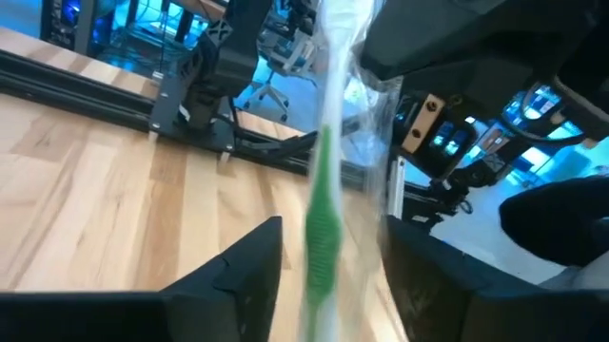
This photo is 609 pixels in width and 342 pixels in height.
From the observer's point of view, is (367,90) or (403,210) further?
(403,210)

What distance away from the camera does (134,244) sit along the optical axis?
30.1 centimetres

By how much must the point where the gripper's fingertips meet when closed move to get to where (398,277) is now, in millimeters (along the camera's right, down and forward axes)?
(17, 11, -20)

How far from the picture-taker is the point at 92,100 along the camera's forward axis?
0.423 meters

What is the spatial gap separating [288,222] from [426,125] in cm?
30.5

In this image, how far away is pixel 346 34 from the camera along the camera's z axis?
3.53 inches

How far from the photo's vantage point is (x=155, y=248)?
30.9cm

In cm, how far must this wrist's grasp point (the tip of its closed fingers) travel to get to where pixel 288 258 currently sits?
29.4

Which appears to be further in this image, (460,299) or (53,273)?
(53,273)

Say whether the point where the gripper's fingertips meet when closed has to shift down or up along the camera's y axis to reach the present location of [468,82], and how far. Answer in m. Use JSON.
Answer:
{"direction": "up", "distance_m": 0.055}

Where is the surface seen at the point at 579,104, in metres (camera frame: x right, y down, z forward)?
(0.119, -0.030, 0.132)

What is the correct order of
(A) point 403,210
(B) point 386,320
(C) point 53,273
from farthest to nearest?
1. (A) point 403,210
2. (B) point 386,320
3. (C) point 53,273

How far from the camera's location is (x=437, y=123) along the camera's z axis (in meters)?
0.169

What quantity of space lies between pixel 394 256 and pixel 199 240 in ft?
0.963

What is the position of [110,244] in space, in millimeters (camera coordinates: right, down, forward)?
(-185, 67, 289)

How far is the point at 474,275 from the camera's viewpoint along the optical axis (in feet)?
0.210

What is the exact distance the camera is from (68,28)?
5.809ft

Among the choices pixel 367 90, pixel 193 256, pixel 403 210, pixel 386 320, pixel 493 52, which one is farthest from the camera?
pixel 403 210

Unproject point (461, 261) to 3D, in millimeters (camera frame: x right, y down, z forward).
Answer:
(35, 20, 70)

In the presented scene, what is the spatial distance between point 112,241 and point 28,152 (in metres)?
0.146

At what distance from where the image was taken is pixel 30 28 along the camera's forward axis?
2028 mm

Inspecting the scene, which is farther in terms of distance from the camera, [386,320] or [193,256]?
[386,320]

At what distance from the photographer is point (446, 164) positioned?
0.175 metres

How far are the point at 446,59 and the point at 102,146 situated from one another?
41.4 centimetres

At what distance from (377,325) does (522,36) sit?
1.134 feet

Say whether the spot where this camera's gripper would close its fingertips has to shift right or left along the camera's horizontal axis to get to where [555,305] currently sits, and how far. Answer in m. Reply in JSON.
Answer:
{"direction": "right", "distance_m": 0.023}

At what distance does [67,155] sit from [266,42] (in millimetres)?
2490
